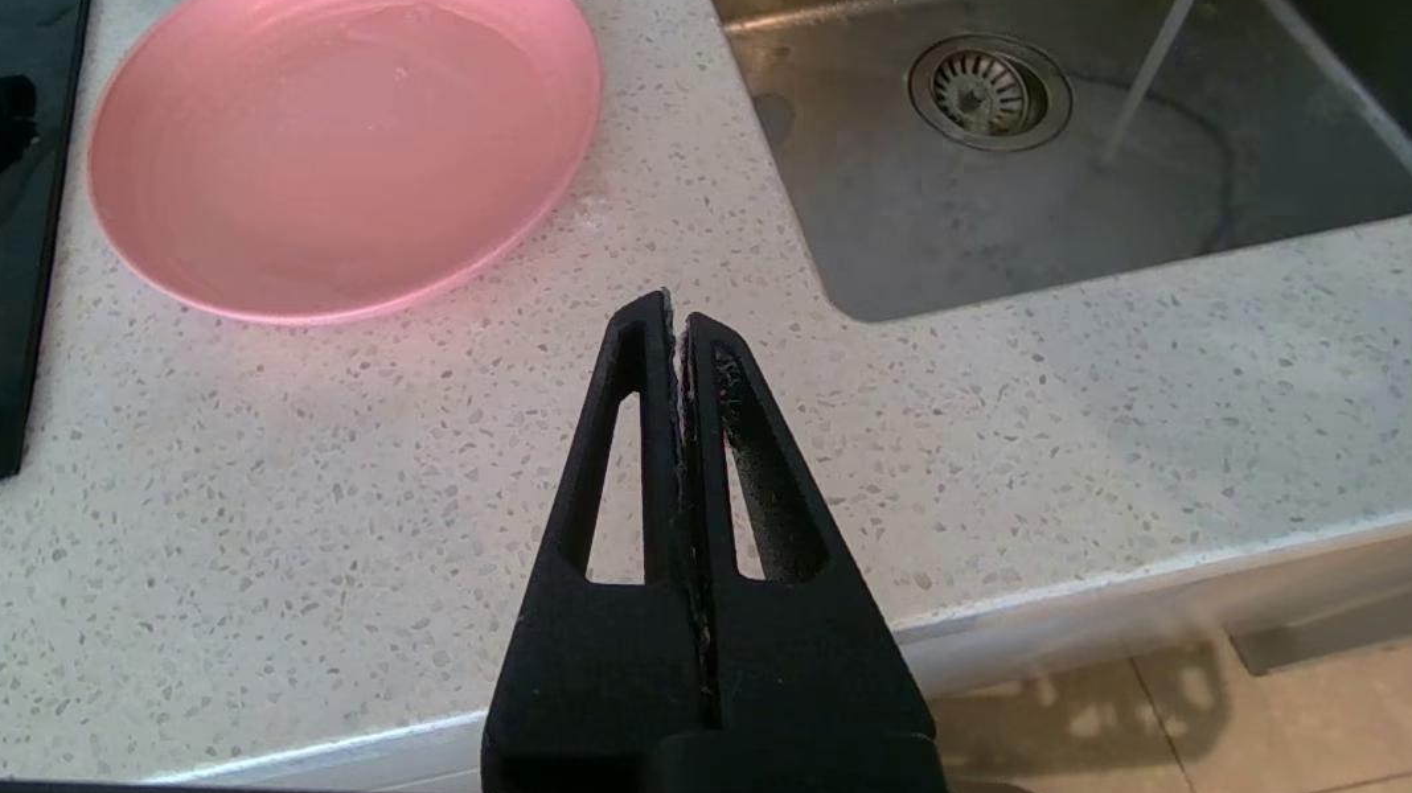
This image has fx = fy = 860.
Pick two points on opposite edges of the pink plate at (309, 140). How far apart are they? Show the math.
True size ≈ 19.9 cm
Edges: (101, 224), (589, 29)
Size in pixels = √((589 − 101)² + (224 − 29)²) = 526 px
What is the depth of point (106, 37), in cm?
40.1
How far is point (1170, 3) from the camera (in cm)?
64.8
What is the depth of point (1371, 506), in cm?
25.2
